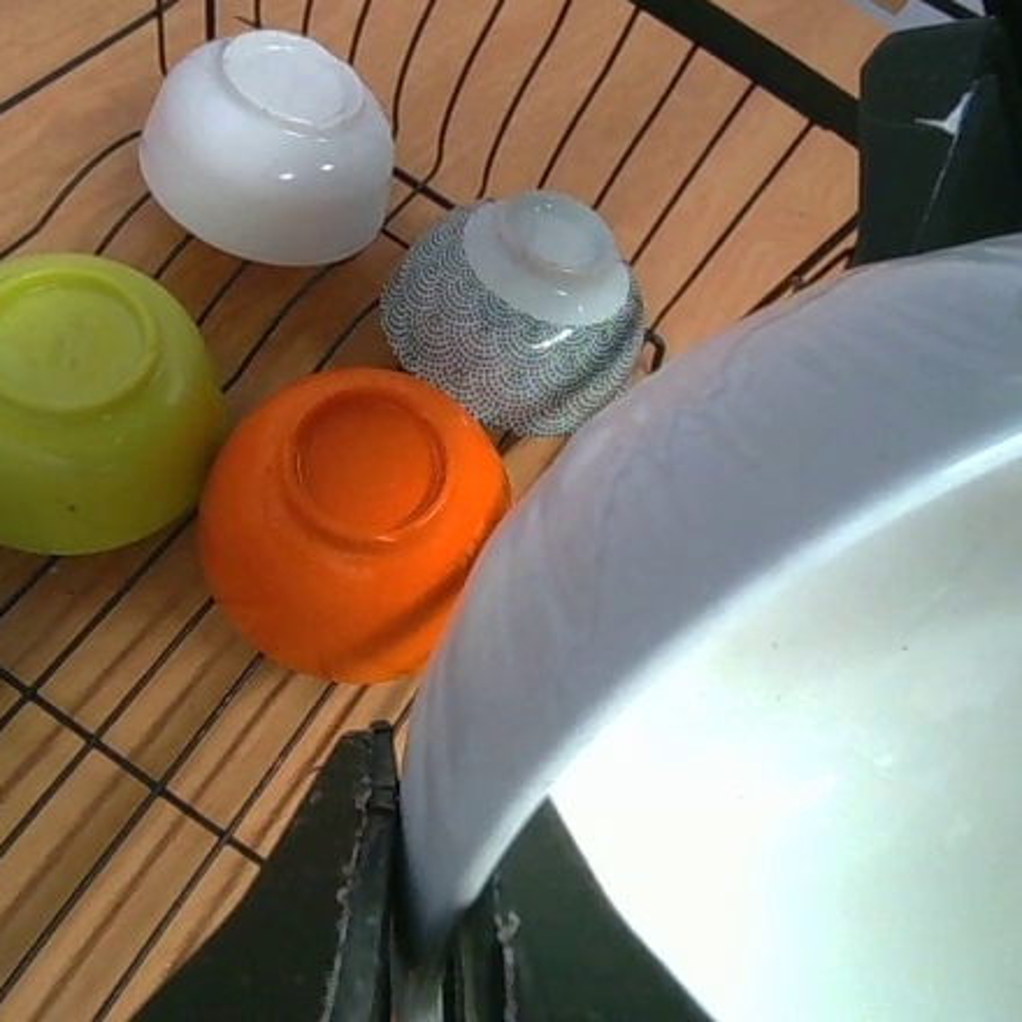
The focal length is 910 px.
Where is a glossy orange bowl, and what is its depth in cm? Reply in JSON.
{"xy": [351, 516], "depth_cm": 28.4}
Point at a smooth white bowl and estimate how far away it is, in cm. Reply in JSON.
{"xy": [270, 140], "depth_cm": 35.3}
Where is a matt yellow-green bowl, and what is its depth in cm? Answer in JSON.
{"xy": [59, 396], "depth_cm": 28.9}
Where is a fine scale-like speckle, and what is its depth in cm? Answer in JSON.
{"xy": [516, 321], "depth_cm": 34.1}
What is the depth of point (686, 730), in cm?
12.6
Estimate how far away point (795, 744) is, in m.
0.132
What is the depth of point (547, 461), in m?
0.405
